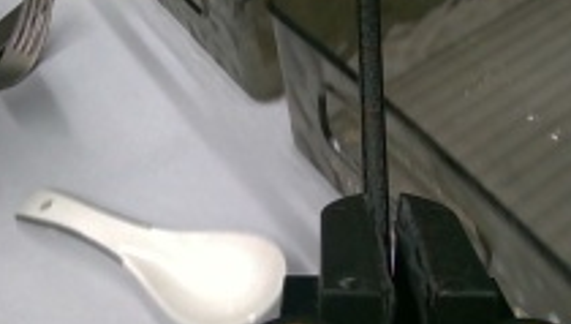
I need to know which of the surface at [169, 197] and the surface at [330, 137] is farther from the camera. Out of the surface at [169, 197] and the surface at [330, 137], the one further from the camera is the surface at [169, 197].
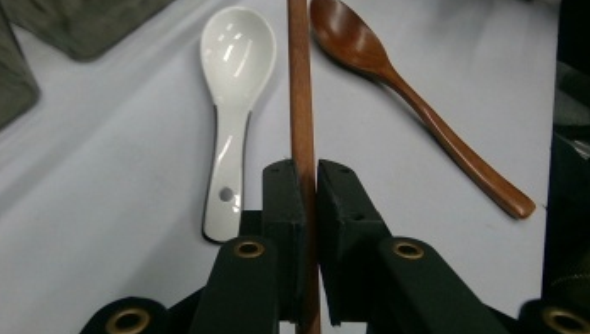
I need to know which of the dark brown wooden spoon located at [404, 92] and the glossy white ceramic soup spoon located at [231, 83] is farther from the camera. Out of the dark brown wooden spoon located at [404, 92] and the glossy white ceramic soup spoon located at [231, 83], the one further from the camera is the dark brown wooden spoon.
